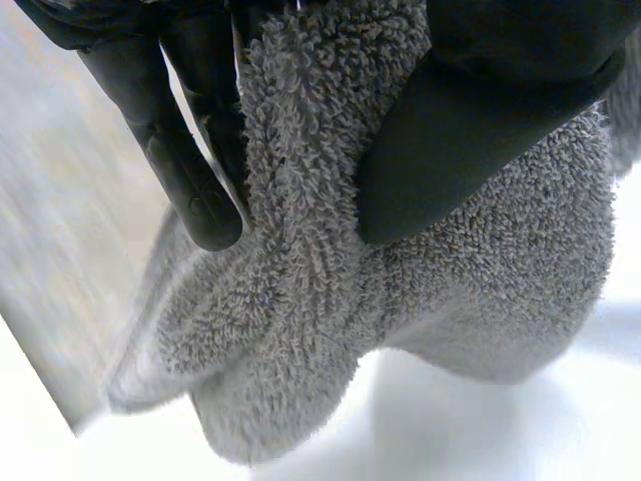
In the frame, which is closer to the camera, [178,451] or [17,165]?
[178,451]

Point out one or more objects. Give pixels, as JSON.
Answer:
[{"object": "towel", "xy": [301, 321]}]

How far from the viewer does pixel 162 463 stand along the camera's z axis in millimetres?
432

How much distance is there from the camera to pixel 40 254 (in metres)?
0.625

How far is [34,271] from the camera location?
2.054 feet

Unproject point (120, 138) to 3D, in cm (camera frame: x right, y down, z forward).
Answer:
(-32.5, -17.0, 63.2)

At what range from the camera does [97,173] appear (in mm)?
631

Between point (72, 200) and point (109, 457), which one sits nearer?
point (109, 457)

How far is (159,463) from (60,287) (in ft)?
1.189

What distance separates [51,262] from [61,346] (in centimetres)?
14.1

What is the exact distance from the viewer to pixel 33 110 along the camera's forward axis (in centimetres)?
60.2

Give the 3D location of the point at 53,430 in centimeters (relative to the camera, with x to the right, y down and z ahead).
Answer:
(-41.4, 28.8, 60.2)

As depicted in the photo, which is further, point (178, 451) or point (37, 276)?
point (37, 276)

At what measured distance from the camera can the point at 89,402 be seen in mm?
663

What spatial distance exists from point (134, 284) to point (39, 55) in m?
0.380

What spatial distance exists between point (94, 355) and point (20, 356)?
10.1 cm

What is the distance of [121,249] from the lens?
650 mm

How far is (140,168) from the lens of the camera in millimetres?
642
